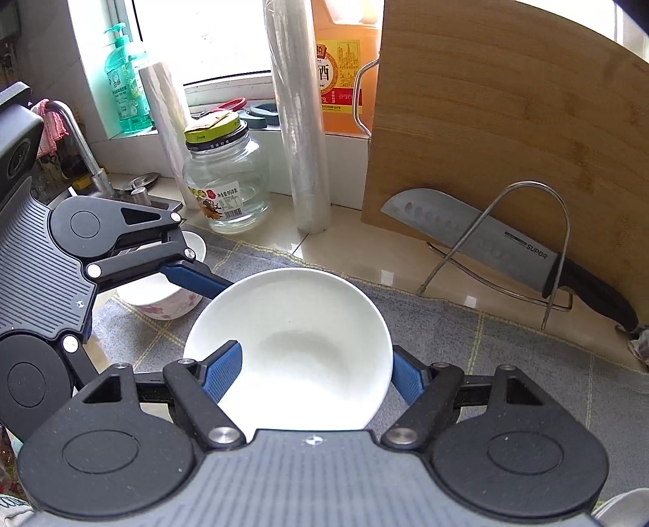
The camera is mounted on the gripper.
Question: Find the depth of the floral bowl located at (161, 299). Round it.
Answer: The depth is 26 centimetres.

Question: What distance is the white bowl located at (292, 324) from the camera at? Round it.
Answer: The depth is 17 centimetres.

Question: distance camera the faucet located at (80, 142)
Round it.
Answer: Looks like 41 centimetres.

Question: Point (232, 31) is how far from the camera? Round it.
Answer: Approximately 43 centimetres.

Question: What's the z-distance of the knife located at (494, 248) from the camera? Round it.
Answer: The depth is 24 centimetres.

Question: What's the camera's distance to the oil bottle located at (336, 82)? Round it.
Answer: Roughly 30 centimetres from the viewpoint.

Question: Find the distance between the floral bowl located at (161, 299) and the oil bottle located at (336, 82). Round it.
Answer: roughly 30 centimetres

